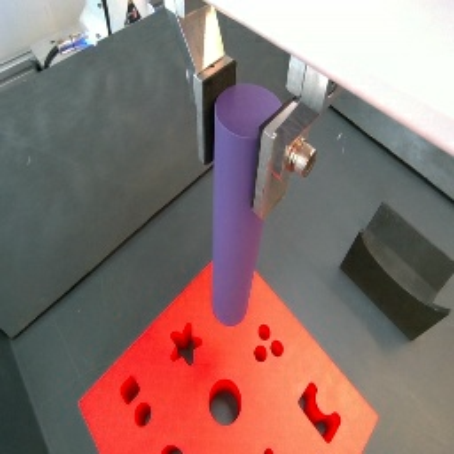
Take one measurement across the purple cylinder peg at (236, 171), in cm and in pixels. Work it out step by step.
Actual size ≈ 15.9 cm
Endpoints: (214, 314), (251, 83)
Apparent size = √((251 - 214)² + (314 - 83)²) = 234 px
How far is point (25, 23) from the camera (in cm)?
64.9
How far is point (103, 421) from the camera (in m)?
0.285
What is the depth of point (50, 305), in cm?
39.2
